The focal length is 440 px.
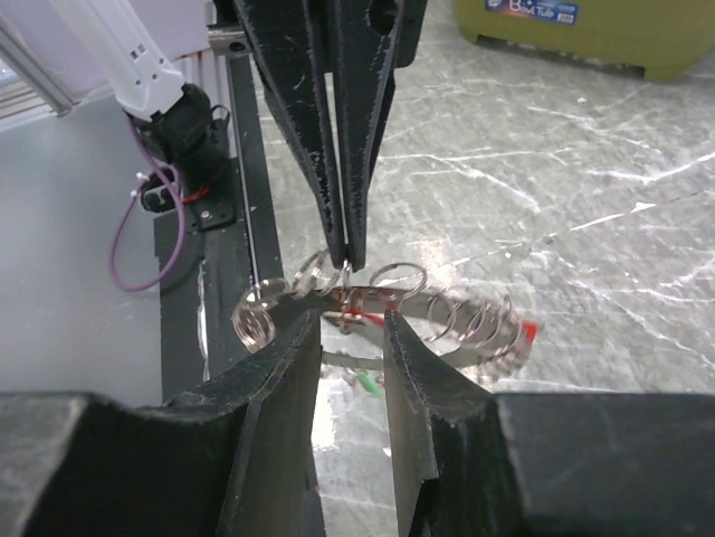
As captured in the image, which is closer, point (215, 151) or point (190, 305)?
point (190, 305)

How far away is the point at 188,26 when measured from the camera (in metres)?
0.74

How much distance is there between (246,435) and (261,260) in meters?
0.50

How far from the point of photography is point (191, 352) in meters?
0.50

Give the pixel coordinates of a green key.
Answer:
(365, 384)

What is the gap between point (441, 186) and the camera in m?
0.55

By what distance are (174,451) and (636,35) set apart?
661 mm

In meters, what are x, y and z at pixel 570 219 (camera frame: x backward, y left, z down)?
(-0.497, -0.233, -0.053)

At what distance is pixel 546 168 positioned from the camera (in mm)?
536

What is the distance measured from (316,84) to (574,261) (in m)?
0.43

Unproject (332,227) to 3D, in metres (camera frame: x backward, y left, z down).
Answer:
(-0.145, 0.011, -0.013)

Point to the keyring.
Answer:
(446, 313)

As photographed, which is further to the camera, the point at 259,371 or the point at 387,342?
the point at 387,342

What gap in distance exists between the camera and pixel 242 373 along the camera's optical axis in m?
0.09

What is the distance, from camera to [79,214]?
2.074 ft

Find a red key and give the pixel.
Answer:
(528, 329)

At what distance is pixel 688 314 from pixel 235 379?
48.3 centimetres

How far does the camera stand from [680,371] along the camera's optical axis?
40.4cm

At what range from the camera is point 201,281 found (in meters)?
0.54

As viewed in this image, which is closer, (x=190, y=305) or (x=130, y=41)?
(x=130, y=41)
